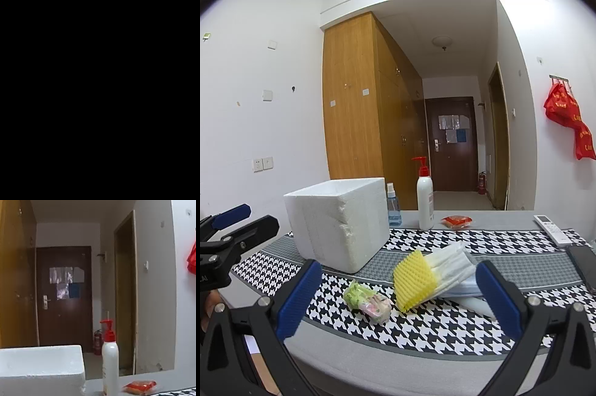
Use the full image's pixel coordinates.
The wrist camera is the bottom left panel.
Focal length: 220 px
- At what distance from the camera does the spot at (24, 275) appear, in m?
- approx. 2.638 m
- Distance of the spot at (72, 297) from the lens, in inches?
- approx. 158.5 in
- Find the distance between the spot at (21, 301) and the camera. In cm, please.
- approx. 237.6 cm
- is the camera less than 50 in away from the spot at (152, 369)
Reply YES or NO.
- NO
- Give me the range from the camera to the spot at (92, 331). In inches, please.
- approx. 160.7 in
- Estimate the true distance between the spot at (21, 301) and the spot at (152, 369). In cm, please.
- approx. 160.5 cm
